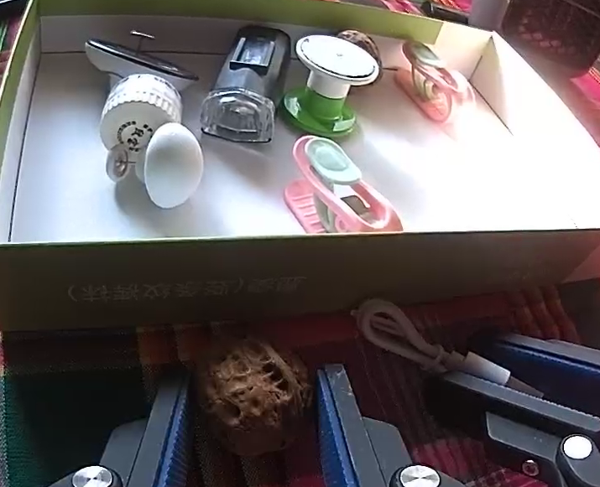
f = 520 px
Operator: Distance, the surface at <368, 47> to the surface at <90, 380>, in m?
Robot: 0.181
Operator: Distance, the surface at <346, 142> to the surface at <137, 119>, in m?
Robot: 0.091
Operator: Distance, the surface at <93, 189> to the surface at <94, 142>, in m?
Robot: 0.023
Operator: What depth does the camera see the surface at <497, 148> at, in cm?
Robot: 24.7
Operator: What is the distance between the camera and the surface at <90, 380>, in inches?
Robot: 4.7
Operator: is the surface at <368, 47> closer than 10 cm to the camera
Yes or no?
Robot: no
